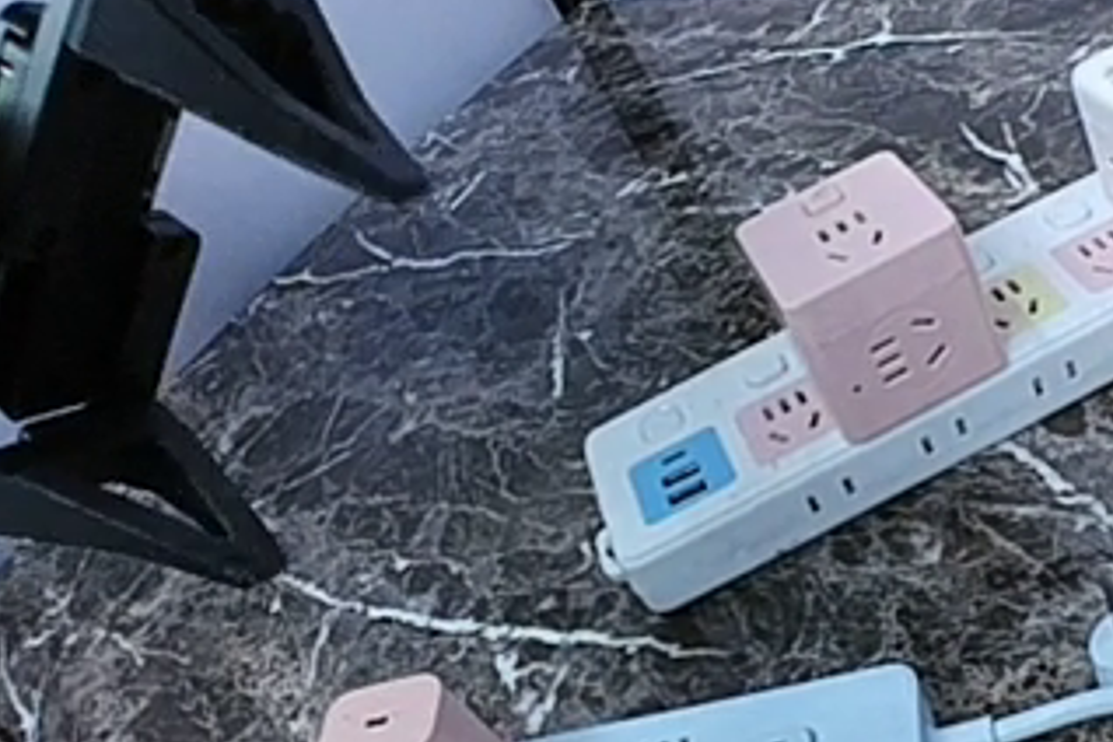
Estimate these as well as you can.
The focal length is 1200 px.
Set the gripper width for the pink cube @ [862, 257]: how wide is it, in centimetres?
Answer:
5.9 cm
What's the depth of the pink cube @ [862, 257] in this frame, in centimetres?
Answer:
34.6 cm
